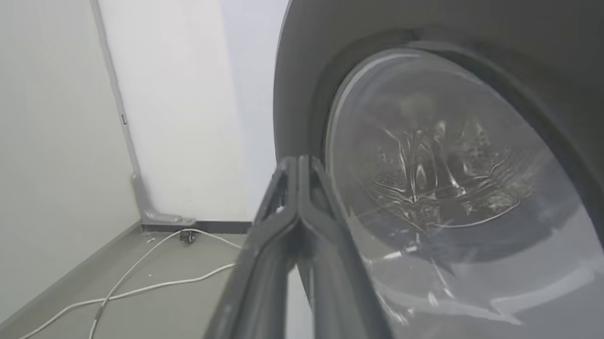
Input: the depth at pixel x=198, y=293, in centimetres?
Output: It's roughly 103.4 cm from the lens.
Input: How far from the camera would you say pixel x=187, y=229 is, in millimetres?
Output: 1324 mm, roughly.
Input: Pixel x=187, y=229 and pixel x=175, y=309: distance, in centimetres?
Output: Estimated: 39.1 cm.
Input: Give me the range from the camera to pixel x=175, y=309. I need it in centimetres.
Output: Pixel x=175, y=309 sits about 97.7 cm away.
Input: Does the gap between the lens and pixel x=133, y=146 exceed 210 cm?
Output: no
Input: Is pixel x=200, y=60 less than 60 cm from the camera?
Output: no
